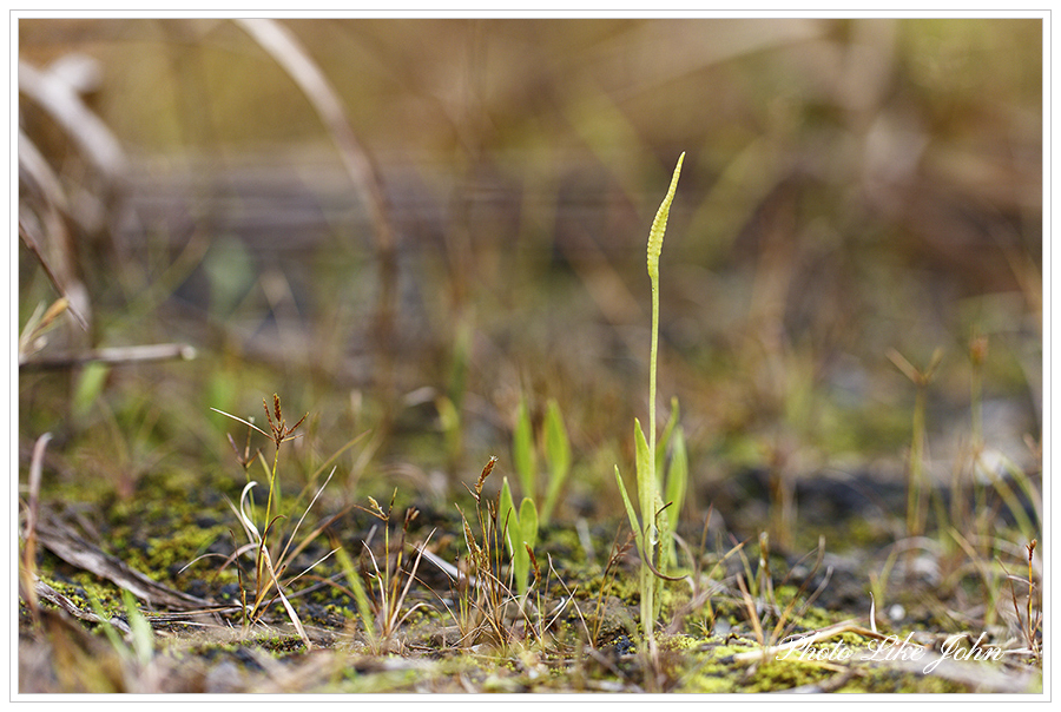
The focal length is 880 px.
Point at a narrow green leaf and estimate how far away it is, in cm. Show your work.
Pixel: (676, 489)
Edge pixels: (671, 565), (680, 426)
Span in the image = √((680 − 671)² + (565 − 426)²) = 139 px
True span ≈ 3.3 cm
Distance = focal length × true span ÷ span in the image = 880 × 3.3 ÷ 139 = 20.9 cm
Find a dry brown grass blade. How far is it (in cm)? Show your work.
Pixel: (342, 142)
Edge pixels: (276, 21), (387, 342)
Span in the image = √((387 − 276)² + (342 − 21)²) = 340 px
True span ≈ 9.9 cm
Distance = focal length × true span ÷ span in the image = 880 × 9.9 ÷ 340 = 25.6 cm
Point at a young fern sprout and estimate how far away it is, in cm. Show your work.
Pixel: (647, 447)
Edge pixels: (647, 638), (683, 153)
Span in the image = √((683 − 647)² + (638 − 153)²) = 486 px
True span ≈ 10.0 cm
Distance = focal length × true span ÷ span in the image = 880 × 10.0 ÷ 486 = 18.1 cm
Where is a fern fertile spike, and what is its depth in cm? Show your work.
Pixel: (661, 223)
Edge pixels: (648, 275), (683, 151)
Span in the image = √((683 − 648)² + (275 − 151)²) = 129 px
True span ≈ 2.5 cm
Distance = focal length × true span ÷ span in the image = 880 × 2.5 ÷ 129 = 17.1 cm
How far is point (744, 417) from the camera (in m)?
0.327
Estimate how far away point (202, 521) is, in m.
0.225
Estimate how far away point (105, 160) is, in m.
0.294
